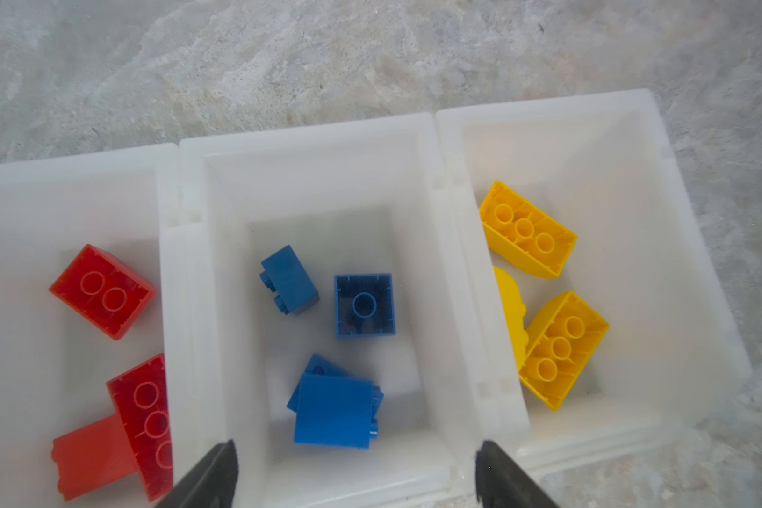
Input: Move the jaws to point at the blue lego at <283, 276>: how far each way? Use a full sentence.
Output: Aiming the tool tip at the blue lego at <283, 276> without moving forward requires 1.6 inches to the left and 0.3 inches up.
Input: Side of the yellow lego at <527, 237> with respect to the end effector: left or right? Use a full sentence.
Output: To grasp the yellow lego at <527, 237>, the jaws have to slide right.
Input: The red lego at <99, 287> sideways from the fingers: how far? Use a full sentence.
Output: I need to move sideways to line up with the red lego at <99, 287>, and the move is 5.9 inches to the left.
Input: Guess how far the red lego at <99, 287> is from the lens. Use a full sentence.
Output: The z-distance from the camera to the red lego at <99, 287> is 7.2 inches.
Input: Does the TCP fall short of the yellow lego at <527, 237> after 4 inches along its heading? (Y/N)
Output: Y
Input: How far away does the blue lego at <283, 276> sit from the point where this was shot? Use a full sentence.
Output: The distance from the camera to the blue lego at <283, 276> is 6.9 inches.
